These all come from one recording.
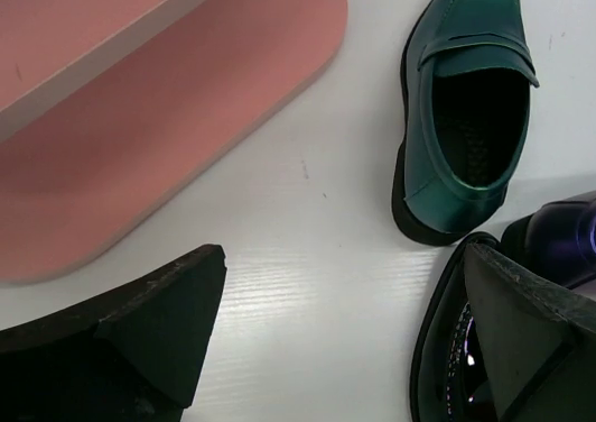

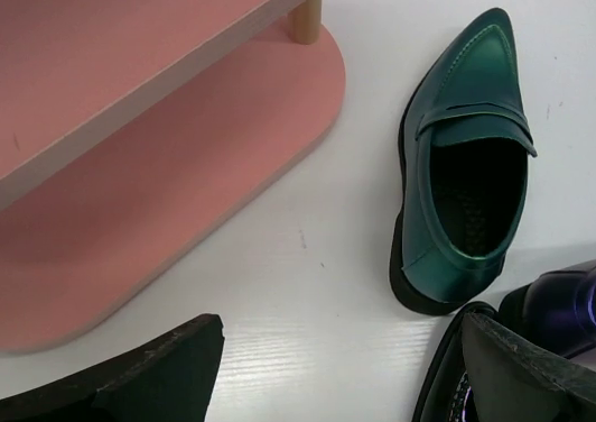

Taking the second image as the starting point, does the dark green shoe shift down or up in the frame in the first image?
up
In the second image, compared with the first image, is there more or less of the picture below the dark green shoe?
less
